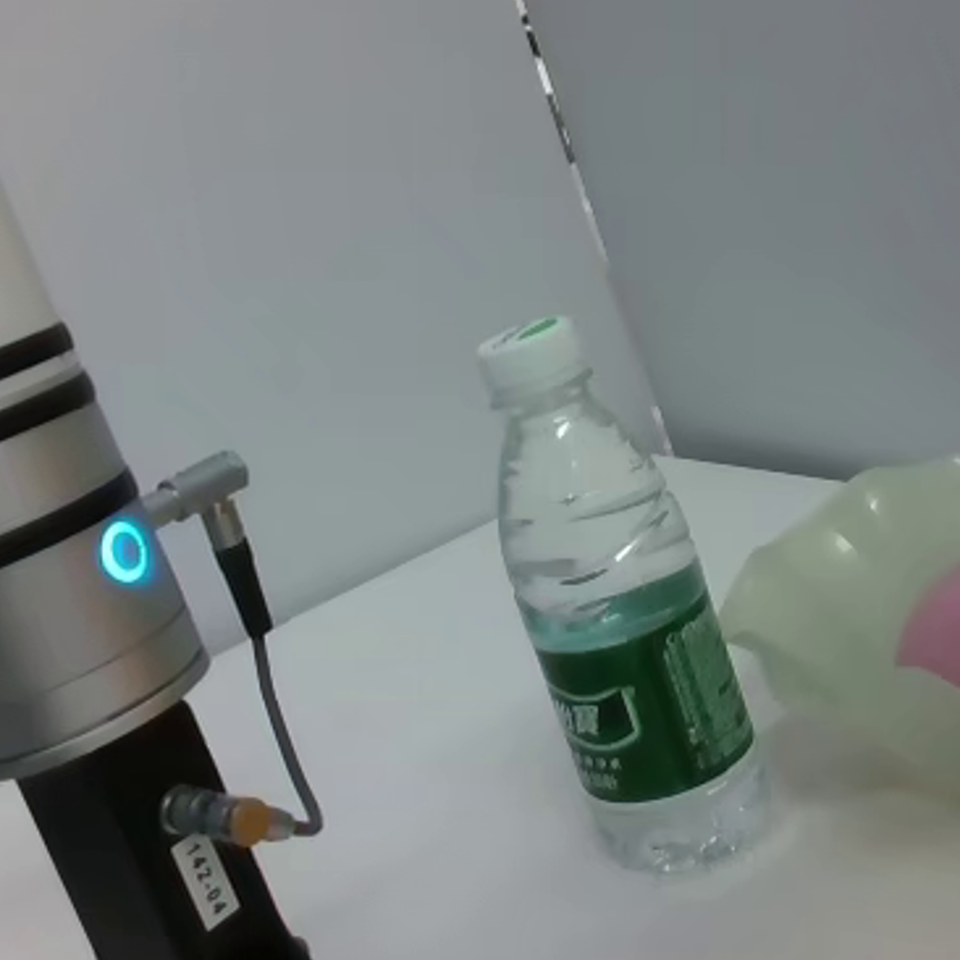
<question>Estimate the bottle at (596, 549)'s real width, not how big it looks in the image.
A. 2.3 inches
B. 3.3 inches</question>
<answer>A. 2.3 inches</answer>
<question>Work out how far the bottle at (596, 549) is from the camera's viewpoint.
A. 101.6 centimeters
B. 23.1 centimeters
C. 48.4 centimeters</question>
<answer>C. 48.4 centimeters</answer>
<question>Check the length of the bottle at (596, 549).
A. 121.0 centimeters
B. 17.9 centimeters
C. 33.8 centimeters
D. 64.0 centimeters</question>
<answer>B. 17.9 centimeters</answer>
